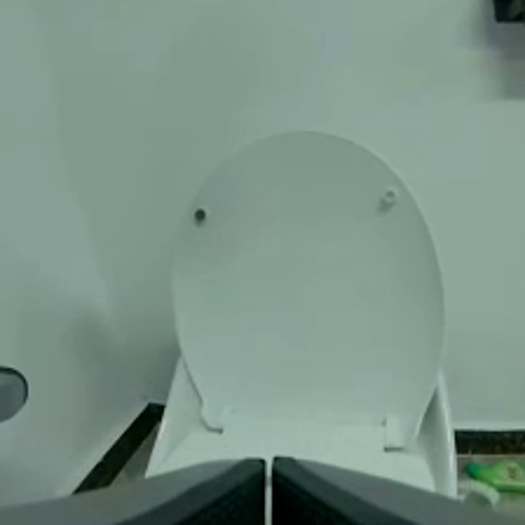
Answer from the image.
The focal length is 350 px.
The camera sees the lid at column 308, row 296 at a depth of 45.5 cm.
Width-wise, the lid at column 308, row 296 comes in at 35.8 cm.
